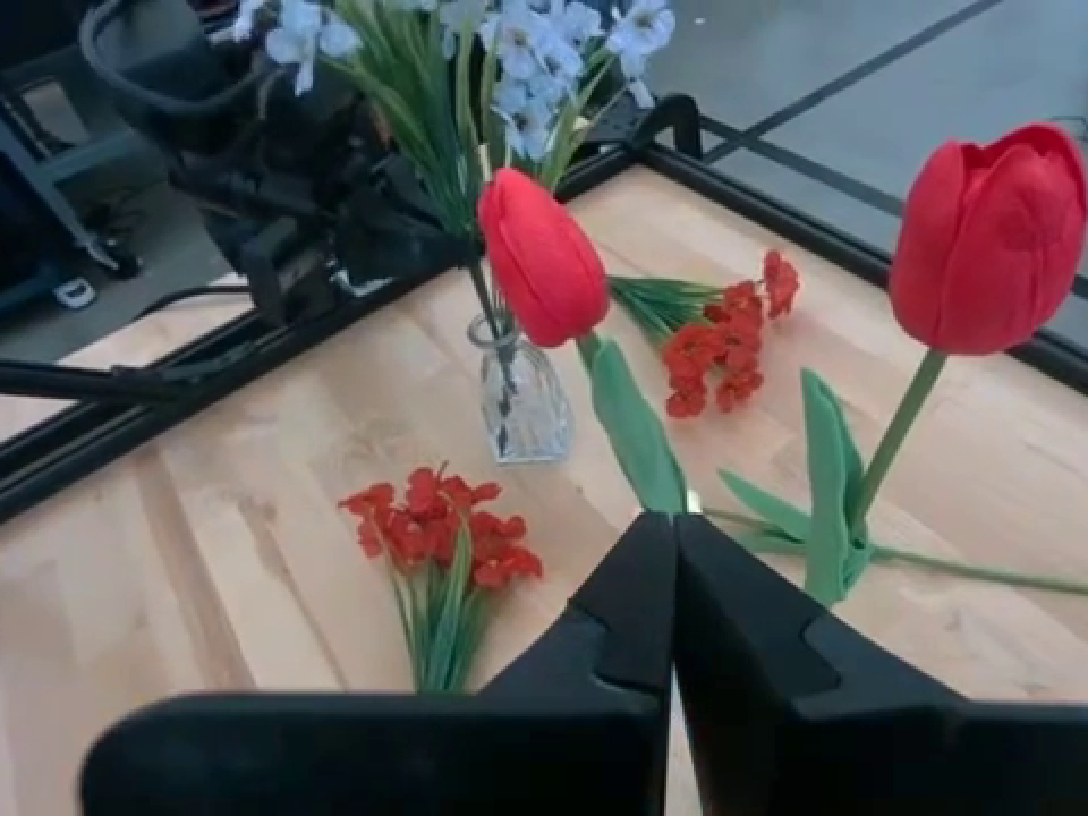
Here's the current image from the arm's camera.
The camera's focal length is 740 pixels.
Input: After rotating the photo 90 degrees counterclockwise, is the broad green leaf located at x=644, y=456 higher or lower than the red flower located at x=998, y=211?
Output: lower
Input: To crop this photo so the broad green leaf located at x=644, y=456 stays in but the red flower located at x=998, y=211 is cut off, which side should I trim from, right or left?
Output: right
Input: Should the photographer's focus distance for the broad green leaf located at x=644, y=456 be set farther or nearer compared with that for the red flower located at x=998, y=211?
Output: farther
